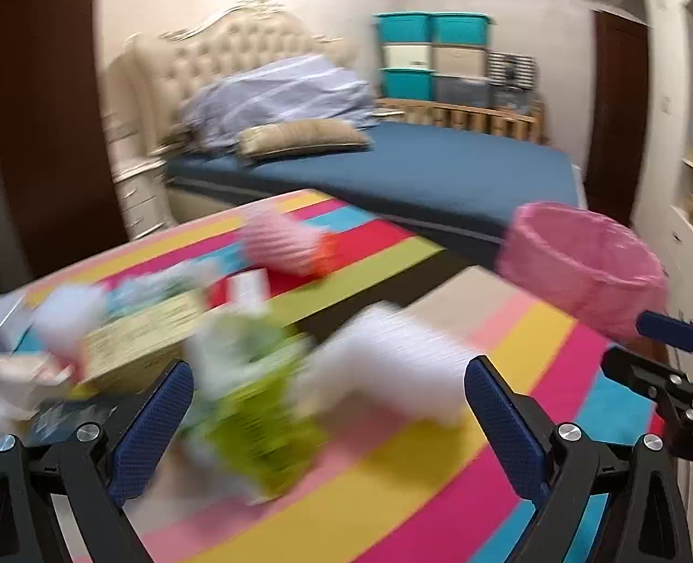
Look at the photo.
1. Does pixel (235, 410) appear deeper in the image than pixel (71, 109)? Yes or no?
no
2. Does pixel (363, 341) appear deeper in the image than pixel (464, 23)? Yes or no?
no
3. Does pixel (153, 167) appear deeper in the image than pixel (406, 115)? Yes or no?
no
